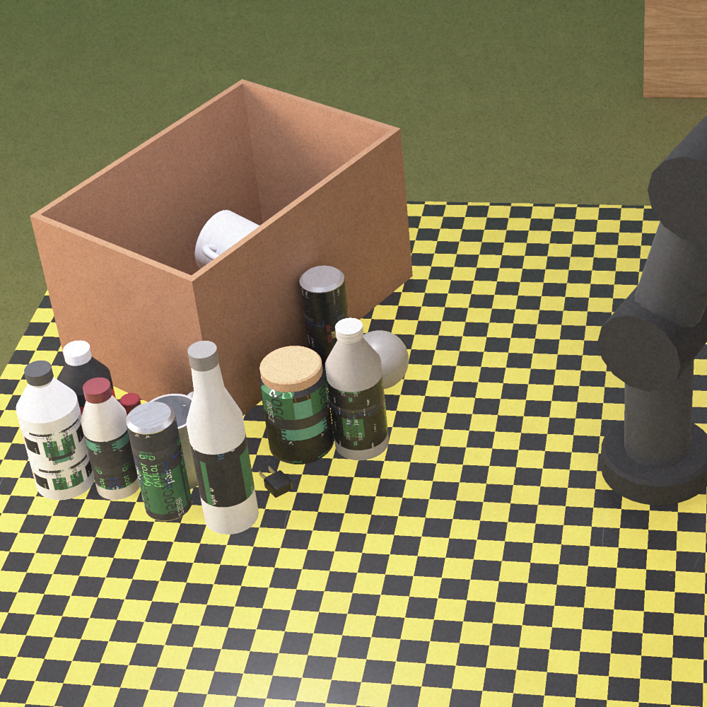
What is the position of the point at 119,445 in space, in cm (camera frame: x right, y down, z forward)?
(-25.8, 10.2, 188.5)

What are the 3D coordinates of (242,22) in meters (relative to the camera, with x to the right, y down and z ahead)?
(-0.279, -0.834, 4.304)

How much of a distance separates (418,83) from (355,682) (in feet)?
8.16

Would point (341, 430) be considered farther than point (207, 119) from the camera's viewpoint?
No

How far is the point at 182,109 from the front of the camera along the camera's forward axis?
3970mm

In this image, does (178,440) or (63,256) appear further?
(63,256)

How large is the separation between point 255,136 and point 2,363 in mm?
1153

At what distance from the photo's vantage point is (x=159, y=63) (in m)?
4.16

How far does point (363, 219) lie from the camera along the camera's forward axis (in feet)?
6.87

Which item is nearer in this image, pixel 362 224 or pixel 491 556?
pixel 491 556

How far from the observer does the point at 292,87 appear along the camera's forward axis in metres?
4.01

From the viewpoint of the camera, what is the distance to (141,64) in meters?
4.17

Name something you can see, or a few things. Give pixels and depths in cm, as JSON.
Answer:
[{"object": "plug", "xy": [276, 482], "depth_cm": 190.0}, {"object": "bottle", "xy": [356, 394], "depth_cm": 188.4}]

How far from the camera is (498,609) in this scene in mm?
1740

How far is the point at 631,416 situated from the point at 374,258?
461mm

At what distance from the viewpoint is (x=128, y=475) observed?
1.91 m

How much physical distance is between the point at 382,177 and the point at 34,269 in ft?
5.08

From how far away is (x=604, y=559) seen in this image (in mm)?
1782
